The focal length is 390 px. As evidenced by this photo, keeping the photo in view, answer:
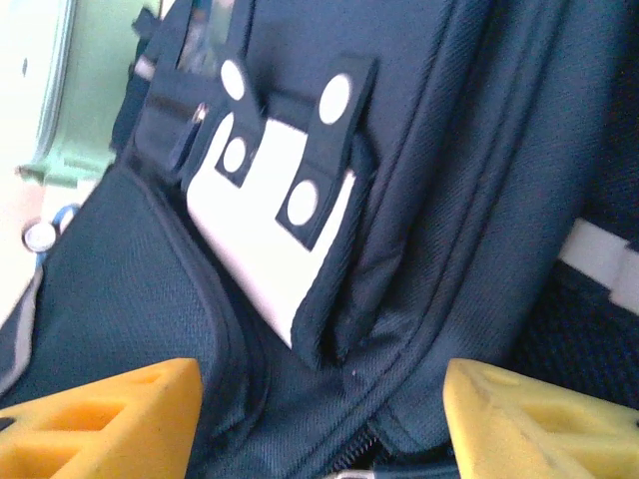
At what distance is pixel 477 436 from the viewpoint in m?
0.076

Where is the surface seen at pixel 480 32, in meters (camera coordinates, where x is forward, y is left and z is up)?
(0.093, -0.039, 0.049)

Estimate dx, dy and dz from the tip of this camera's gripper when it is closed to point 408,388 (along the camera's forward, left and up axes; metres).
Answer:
(0.018, -0.025, -0.009)

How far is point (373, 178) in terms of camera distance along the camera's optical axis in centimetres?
11.0

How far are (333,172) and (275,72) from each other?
6.4 cm

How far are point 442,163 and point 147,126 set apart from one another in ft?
0.735

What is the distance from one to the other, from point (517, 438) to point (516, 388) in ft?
0.050

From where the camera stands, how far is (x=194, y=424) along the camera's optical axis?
0.092 m

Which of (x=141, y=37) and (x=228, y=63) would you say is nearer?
(x=228, y=63)

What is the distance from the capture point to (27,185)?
61.5 centimetres

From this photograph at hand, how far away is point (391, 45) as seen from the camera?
108mm

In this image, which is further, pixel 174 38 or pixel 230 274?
pixel 174 38

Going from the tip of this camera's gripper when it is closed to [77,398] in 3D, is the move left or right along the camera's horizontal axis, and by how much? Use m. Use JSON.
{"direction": "left", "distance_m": 0.046}

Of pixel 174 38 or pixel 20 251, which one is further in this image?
pixel 20 251

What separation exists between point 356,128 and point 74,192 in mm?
530

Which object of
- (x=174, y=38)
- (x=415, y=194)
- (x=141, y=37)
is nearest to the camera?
(x=415, y=194)

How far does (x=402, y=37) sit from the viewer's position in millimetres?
105

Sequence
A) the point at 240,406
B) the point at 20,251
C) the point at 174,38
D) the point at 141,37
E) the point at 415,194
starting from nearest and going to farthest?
1. the point at 415,194
2. the point at 240,406
3. the point at 174,38
4. the point at 141,37
5. the point at 20,251

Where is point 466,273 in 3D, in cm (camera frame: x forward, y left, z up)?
(9.9, -3.8, -0.9)

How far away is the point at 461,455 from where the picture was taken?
0.084 metres

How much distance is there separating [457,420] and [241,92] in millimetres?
140

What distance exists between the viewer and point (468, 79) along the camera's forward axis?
9.6 centimetres

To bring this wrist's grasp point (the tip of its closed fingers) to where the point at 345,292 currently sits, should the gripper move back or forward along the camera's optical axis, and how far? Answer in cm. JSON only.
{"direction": "forward", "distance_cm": 2.5}

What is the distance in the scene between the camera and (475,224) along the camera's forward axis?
0.312 ft

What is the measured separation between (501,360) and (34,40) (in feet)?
1.645

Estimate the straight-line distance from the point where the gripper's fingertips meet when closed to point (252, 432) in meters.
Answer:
0.061

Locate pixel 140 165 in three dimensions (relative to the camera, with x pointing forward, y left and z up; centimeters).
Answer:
(25.4, 11.5, 4.8)
